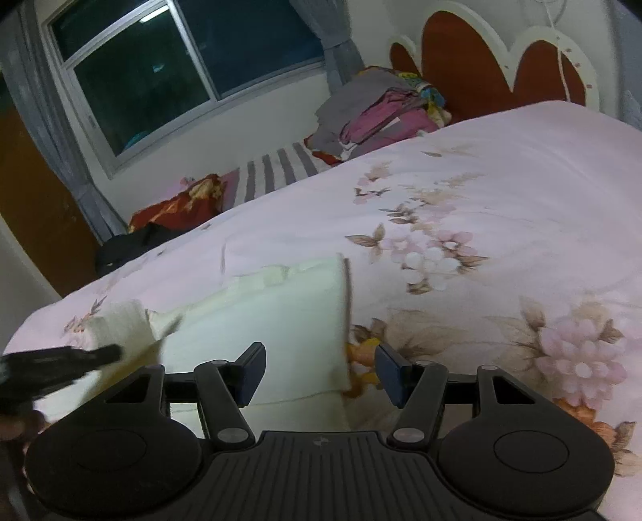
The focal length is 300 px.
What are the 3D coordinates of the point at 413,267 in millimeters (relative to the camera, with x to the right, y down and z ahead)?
(91, -9, 285)

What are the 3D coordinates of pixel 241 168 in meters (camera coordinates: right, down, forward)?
(-0.490, -0.670, 1.712)

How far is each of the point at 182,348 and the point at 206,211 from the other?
967mm

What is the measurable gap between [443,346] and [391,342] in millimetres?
43

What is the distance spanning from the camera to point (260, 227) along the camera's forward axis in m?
0.44

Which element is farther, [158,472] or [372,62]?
[372,62]

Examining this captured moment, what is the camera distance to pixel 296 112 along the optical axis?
1.66m

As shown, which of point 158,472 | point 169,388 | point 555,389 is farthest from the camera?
point 555,389

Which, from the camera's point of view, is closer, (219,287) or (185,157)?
(219,287)

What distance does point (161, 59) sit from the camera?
50.72 inches

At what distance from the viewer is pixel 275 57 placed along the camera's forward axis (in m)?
1.47

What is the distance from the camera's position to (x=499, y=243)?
0.26m

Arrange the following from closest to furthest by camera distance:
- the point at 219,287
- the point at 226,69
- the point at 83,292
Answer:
the point at 219,287, the point at 83,292, the point at 226,69

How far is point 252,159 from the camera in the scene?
1.77 m

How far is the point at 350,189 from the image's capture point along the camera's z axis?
43.4cm

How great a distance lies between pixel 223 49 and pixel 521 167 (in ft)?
5.99

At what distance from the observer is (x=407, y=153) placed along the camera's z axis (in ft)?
1.54

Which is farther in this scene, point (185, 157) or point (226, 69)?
point (185, 157)

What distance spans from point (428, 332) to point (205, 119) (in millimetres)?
1872

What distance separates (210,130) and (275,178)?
2.244ft

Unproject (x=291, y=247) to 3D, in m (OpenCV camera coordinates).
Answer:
(-0.037, -0.036, 0.374)

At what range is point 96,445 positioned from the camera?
0.04 m

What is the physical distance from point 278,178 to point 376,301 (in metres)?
1.21
